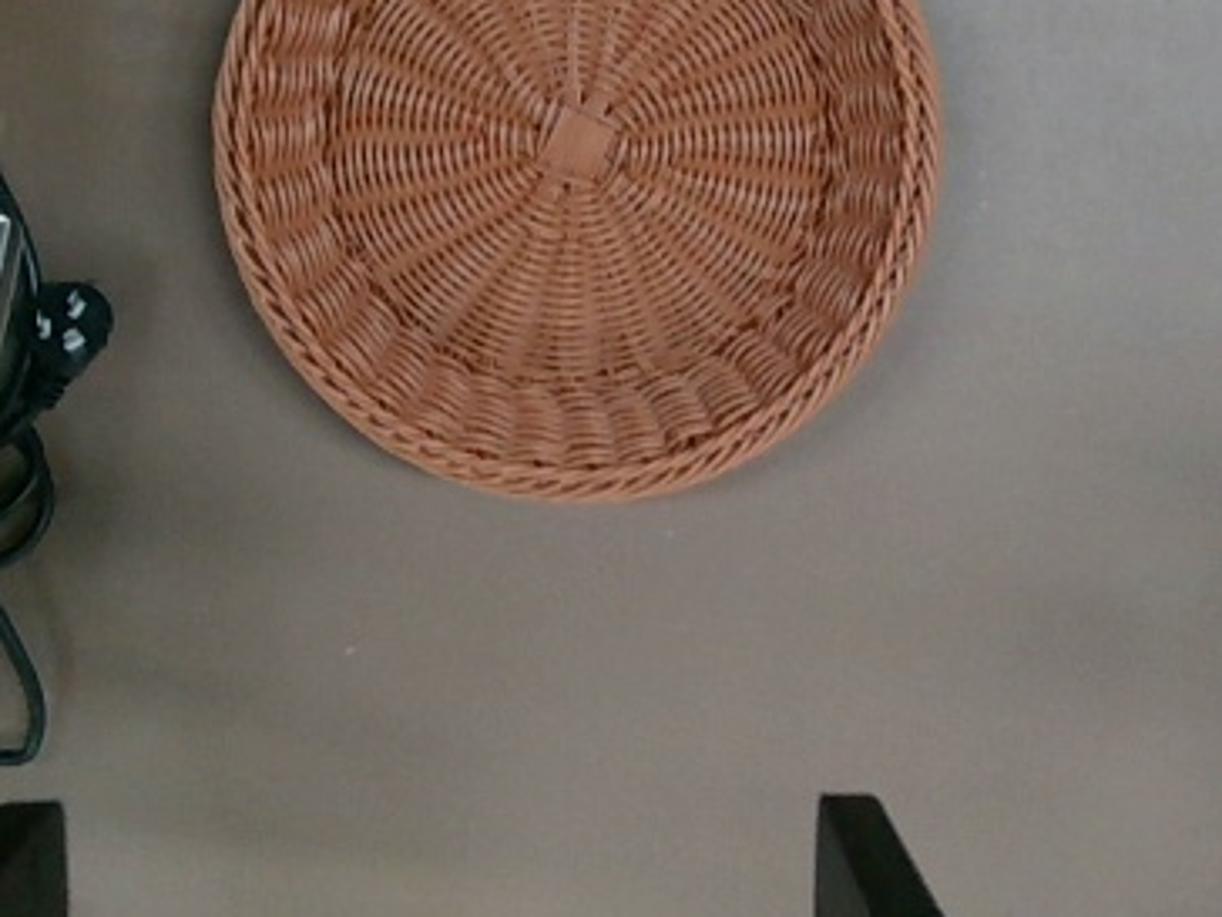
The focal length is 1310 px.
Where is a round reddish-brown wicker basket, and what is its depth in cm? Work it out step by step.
Position in the image: (582, 129)
Edges: (216, 136), (938, 136)
Size in the image = 938 - 216 = 722 px
Physical size: about 29.0 cm
Distance from the camera = focal length * physical size / size in the image = 1310 * 29.0 / 722 = 52.6 cm
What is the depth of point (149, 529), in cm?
58.9
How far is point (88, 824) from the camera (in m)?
0.607
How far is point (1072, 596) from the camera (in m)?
0.619
